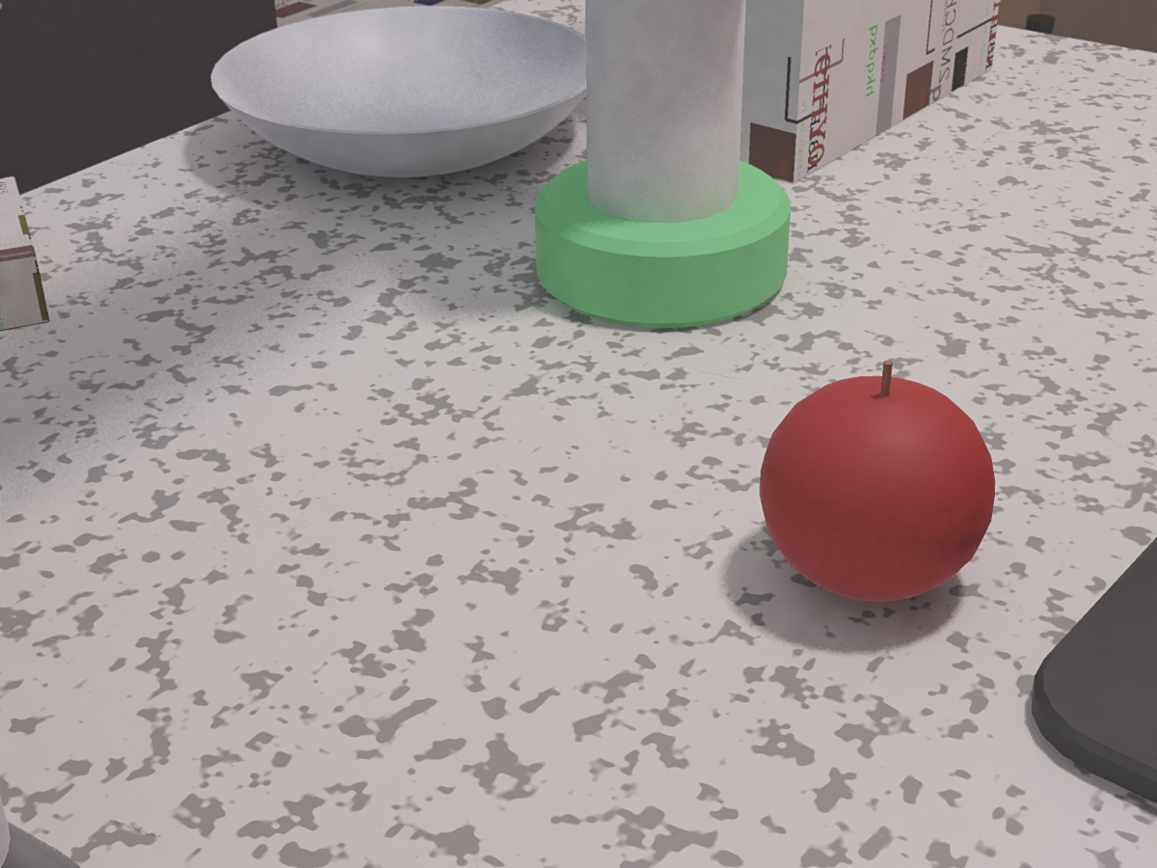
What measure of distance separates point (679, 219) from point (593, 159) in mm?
40

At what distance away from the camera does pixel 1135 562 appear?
0.460 m

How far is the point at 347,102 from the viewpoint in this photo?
80.1cm

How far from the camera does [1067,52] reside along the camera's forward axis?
34.27 inches

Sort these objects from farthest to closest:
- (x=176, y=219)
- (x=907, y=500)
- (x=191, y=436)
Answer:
(x=176, y=219), (x=191, y=436), (x=907, y=500)

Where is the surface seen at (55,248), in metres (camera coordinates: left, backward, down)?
(0.217, -0.674, -0.077)

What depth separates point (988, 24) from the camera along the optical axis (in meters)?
0.827

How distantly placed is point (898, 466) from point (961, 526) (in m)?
0.025

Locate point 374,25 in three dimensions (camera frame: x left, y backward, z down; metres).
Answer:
(0.103, -0.821, -0.207)

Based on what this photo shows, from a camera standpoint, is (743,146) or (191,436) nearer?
(191,436)

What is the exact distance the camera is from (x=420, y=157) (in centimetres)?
69.1

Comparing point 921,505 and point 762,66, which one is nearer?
point 921,505

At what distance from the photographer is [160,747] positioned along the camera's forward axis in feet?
1.357

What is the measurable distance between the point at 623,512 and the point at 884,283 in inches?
7.48

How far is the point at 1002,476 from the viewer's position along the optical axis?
516 mm

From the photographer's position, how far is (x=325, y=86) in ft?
2.628

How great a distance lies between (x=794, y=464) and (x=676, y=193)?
186 millimetres
